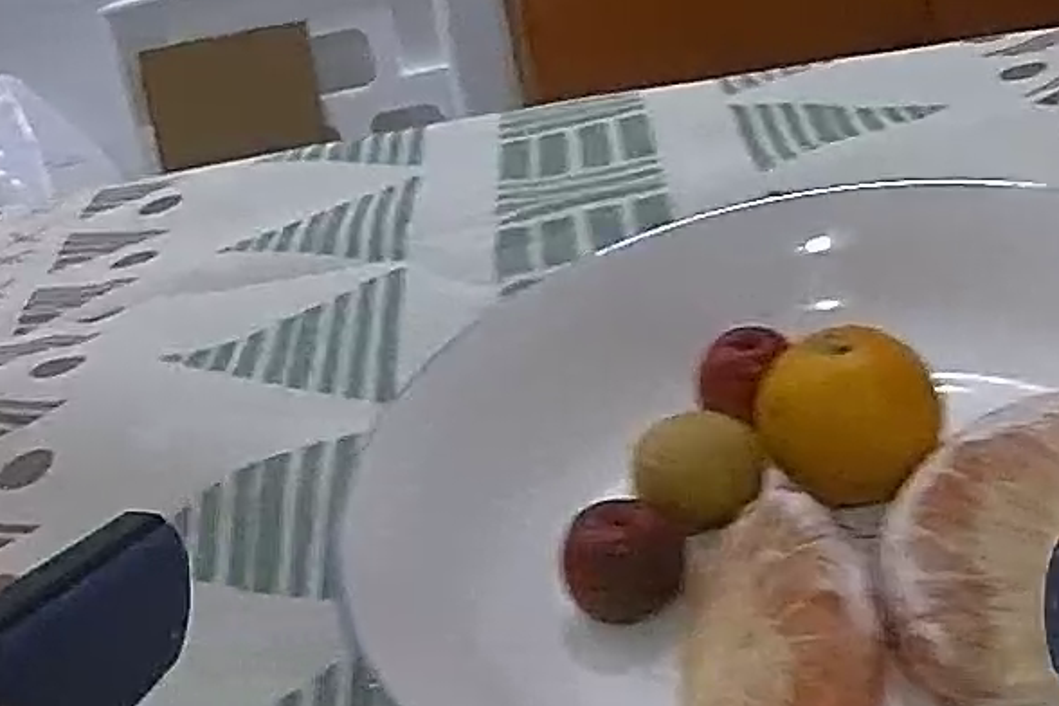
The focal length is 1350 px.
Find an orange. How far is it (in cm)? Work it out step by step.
Pixel: (845, 418)
Edge pixels: (791, 478), (904, 345)
Apparent size = √((904 − 791)² + (478 − 345)²) = 175 px
Physical size ≈ 3.6 cm
Distance = focal length × physical size / apparent size = 1350 × 3.6 / 175 = 27.8 cm
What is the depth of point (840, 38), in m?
0.749
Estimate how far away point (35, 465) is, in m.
0.343
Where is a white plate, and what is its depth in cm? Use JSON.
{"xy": [1025, 289], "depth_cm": 30.4}
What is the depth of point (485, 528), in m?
0.269
